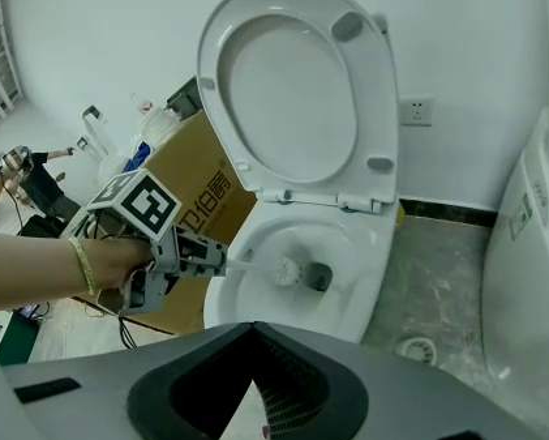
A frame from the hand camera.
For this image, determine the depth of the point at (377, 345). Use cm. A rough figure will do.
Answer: About 53 cm.
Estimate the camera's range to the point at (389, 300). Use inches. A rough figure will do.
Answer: It's 24 in away.
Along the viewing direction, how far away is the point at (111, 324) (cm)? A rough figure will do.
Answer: It's 102 cm away.
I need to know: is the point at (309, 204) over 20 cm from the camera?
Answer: yes
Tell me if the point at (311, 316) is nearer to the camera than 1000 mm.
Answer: yes
